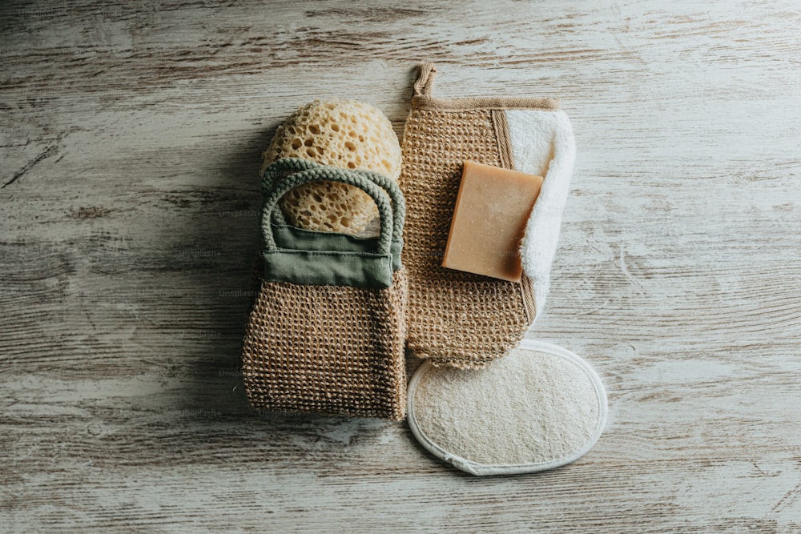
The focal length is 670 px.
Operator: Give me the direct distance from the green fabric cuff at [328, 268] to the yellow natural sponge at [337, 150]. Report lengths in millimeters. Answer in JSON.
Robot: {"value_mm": 83}
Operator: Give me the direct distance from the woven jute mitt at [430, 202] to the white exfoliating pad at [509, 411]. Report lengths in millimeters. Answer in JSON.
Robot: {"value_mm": 175}
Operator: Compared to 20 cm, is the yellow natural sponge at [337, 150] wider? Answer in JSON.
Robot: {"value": false}
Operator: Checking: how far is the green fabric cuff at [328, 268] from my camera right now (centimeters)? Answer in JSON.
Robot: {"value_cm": 47.4}
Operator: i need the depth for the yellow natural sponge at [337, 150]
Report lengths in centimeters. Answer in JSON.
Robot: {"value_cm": 46.4}
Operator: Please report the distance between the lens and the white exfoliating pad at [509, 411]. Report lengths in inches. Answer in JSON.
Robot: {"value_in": 20.7}
